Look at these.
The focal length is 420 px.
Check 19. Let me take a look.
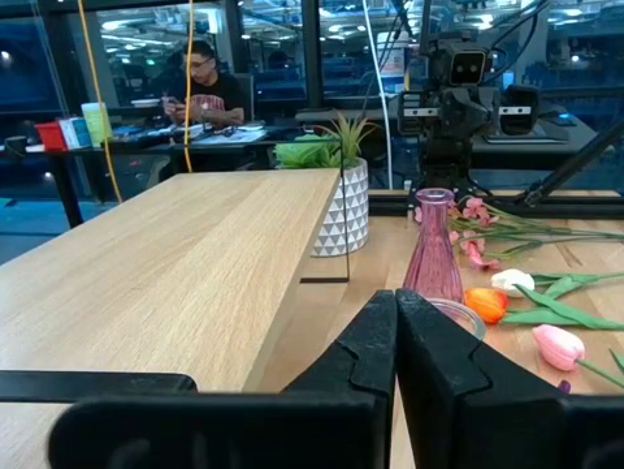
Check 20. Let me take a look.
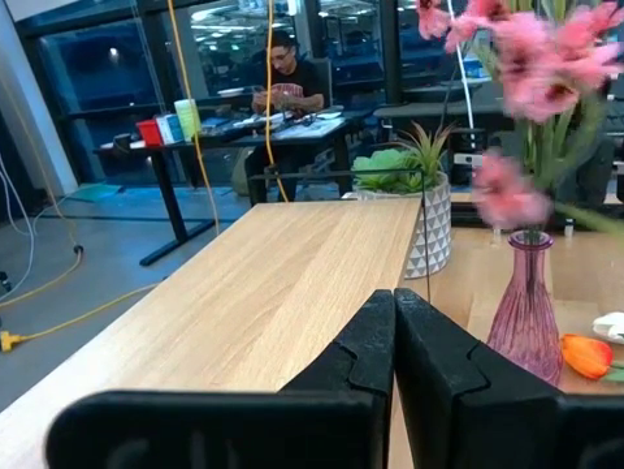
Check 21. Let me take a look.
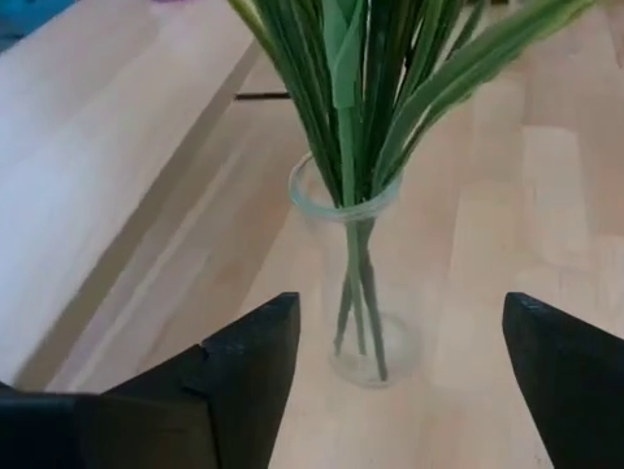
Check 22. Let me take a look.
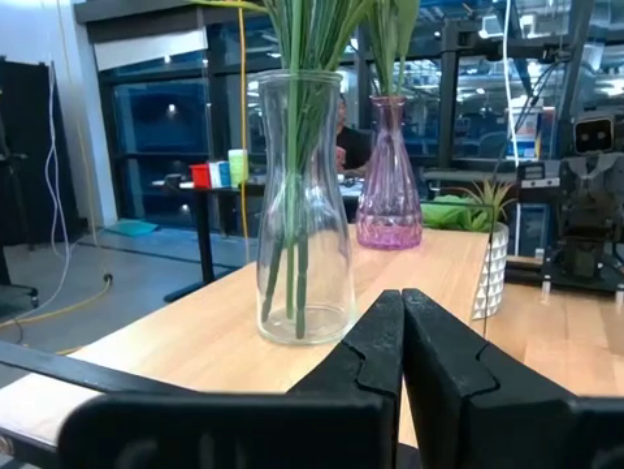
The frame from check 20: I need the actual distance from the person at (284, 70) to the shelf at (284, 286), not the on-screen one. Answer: They're about 2924 millimetres apart.
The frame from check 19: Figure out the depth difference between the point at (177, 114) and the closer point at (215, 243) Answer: Just about 2477 millimetres.
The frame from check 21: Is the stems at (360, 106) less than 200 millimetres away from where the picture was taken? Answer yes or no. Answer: yes
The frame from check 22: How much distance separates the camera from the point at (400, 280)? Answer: Looks like 330 millimetres.
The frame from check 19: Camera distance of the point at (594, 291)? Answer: Its depth is about 464 millimetres.
